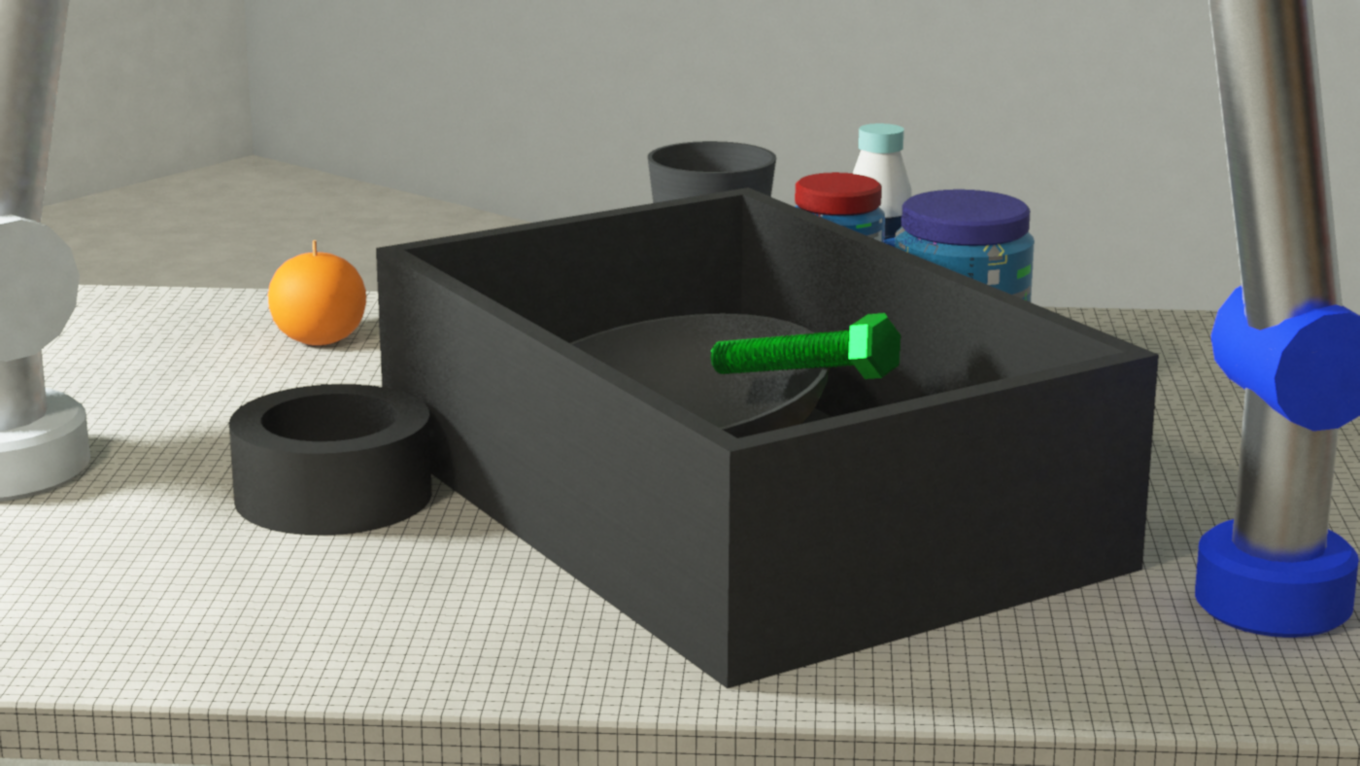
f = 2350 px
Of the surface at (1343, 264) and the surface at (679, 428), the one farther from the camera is the surface at (1343, 264).
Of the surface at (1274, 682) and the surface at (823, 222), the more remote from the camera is the surface at (823, 222).
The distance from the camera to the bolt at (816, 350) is 1.3 meters.
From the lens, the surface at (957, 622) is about 1.2 meters away.
